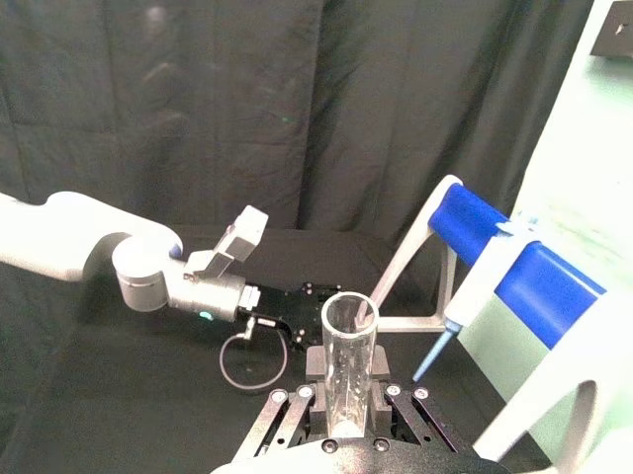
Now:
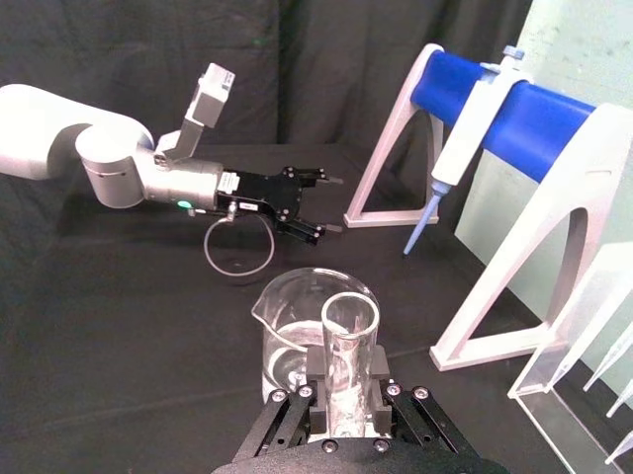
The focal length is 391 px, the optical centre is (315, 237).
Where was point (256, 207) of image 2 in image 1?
[273, 324]
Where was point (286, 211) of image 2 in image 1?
[302, 332]
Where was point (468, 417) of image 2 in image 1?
out of view
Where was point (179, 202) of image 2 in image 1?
[200, 313]
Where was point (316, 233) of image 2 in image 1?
hidden
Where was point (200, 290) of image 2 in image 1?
[210, 398]
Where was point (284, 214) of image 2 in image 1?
[300, 335]
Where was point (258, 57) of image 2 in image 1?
[286, 153]
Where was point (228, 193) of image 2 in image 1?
[249, 309]
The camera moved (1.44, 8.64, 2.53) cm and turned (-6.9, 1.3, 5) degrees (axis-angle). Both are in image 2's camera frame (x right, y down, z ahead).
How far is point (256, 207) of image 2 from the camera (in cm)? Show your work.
Same point in image 1: (273, 324)
Lens distortion: small
Without the rotation = (273, 324) rotated by (6.9, -1.3, -5) degrees = (271, 279)
Disparity in y = 279 - 207 = 72 px
Pixels from centre = 279 - 237 = 42 px
Depth = (focal length · move down - pixels from centre · move ahead) / disparity = (391 · 8.64 - 42 · 2.53) / 72 = (3378.24 - 106.26) / 72 = 3271.98 / 72 = 45.4 cm
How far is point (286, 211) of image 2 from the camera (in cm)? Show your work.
Same point in image 1: (302, 332)
Lens distortion: small
Without the rotation = (302, 332) rotated by (6.9, -1.3, -5) degrees = (300, 285)
Disparity in y = 285 - 211 = 74 px
Pixels from centre = 285 - 237 = 48 px
Depth = (focal length · move down - pixels from centre · move ahead) / disparity = (391 · 8.64 - 48 · 2.53) / 74 = (3378.24 - 121.44) / 74 = 3256.8 / 74 = 44.0 cm
